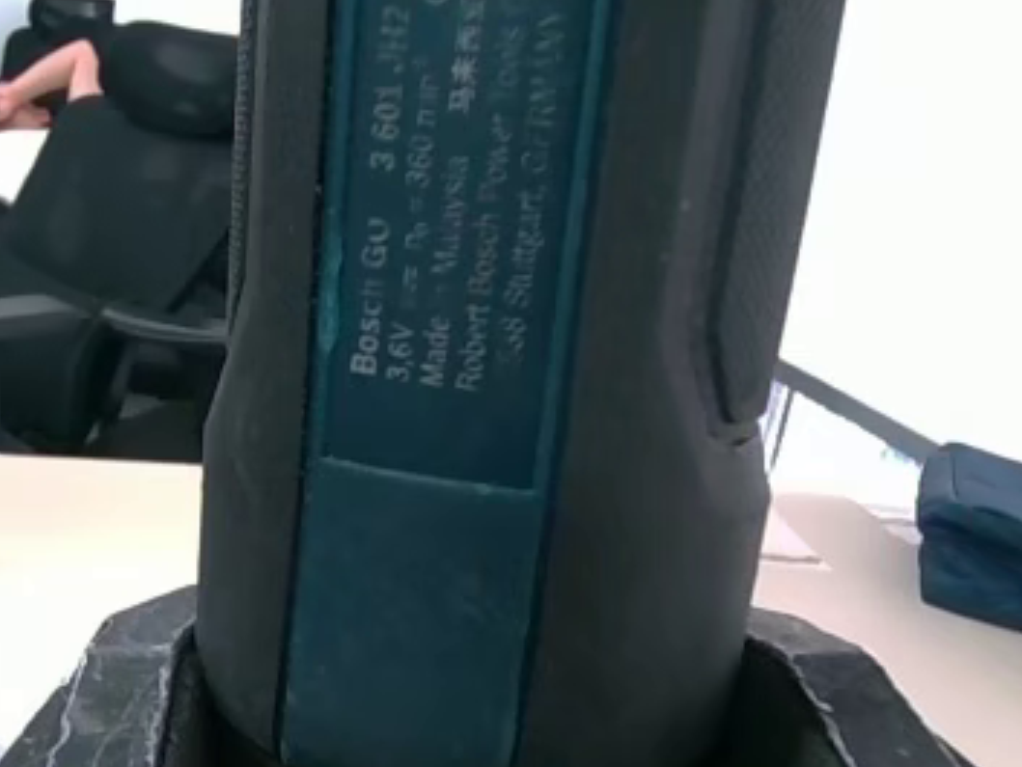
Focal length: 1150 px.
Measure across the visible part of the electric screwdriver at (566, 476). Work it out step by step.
True span ≈ 3.4 cm
Opposite edges: (205, 448), (765, 492)
Span in pixels = sqrt((765 - 205)^2 + (492 - 448)^2) = 562 px
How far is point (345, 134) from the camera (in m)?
0.061
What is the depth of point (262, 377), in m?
0.066
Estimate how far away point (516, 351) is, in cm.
6.1
